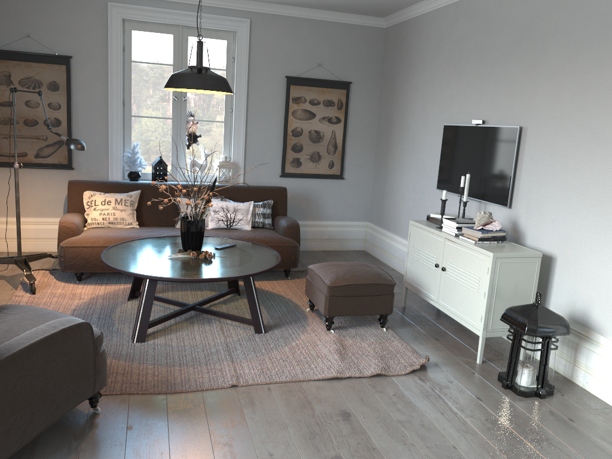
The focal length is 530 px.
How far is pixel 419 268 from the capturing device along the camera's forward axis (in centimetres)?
428

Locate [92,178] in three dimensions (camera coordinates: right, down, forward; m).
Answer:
(-2.26, -0.50, 5.60)

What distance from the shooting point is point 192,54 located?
568 centimetres

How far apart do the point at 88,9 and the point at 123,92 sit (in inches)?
33.1

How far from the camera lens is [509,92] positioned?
403cm

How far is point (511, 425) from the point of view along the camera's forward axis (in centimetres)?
279

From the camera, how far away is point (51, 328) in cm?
229

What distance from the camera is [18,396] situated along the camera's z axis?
2.13m

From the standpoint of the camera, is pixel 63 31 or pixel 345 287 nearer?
pixel 345 287

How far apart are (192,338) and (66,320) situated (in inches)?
50.8

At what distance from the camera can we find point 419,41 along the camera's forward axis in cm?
538

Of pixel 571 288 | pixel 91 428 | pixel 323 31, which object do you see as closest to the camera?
pixel 91 428

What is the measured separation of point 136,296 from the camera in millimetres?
4300

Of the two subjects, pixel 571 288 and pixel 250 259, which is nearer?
pixel 571 288

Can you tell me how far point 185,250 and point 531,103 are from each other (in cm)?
271

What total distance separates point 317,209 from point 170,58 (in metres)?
2.35

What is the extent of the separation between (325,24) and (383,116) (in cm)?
123

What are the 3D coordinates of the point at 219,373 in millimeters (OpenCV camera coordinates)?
(-514, 870, 3134)

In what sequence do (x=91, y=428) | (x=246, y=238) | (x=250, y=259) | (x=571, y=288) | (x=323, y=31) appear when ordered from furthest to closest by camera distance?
(x=323, y=31) > (x=246, y=238) > (x=250, y=259) > (x=571, y=288) > (x=91, y=428)

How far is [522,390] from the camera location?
3.10m

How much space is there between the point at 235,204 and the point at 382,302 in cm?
197

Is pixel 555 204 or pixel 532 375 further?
pixel 555 204

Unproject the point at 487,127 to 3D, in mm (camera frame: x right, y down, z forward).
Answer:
(1449, -789, 4220)
